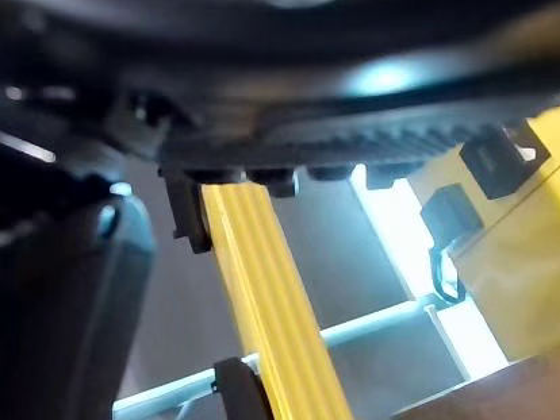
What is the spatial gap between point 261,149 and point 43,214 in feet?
0.108

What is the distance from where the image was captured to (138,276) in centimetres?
6.7

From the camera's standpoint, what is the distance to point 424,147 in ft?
0.206

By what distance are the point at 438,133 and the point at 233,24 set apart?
31 mm

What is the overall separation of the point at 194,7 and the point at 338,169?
0.042 meters

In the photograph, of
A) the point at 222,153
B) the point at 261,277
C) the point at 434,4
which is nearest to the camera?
the point at 434,4

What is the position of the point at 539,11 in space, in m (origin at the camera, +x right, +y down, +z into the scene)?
(0.027, -0.020, 0.046)

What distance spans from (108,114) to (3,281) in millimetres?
25

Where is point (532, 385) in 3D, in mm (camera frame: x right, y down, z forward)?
(327, 229, 524)

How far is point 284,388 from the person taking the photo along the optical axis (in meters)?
0.299

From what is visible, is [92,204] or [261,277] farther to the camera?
[261,277]

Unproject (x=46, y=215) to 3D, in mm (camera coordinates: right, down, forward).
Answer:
(-29, 1, 49)

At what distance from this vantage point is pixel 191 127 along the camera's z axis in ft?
0.200

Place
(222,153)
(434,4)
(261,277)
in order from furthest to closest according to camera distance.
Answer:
(261,277)
(222,153)
(434,4)

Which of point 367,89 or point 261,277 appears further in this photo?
point 261,277

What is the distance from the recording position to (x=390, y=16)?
0.153 ft

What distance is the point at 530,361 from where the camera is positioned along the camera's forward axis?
1.773 feet

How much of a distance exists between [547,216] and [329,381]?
0.568 meters

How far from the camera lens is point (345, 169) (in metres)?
0.081

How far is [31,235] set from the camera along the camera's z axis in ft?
0.153

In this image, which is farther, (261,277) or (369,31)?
(261,277)

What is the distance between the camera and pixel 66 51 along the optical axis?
49mm

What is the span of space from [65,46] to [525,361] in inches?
25.29
